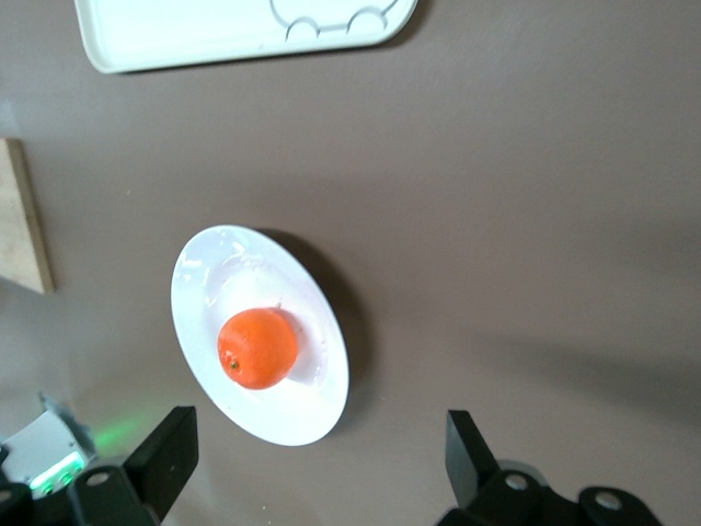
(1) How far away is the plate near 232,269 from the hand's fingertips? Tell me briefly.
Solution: Measured from the fingertips, the plate near 232,269 is 0.284 metres away.
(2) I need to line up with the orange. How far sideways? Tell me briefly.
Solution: The left/right displacement of the orange relative to the tool tip is 0.071 metres left.
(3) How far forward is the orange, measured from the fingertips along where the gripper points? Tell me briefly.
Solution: The orange lies ahead of the gripper tips, along the gripper axis, by 0.203 metres.
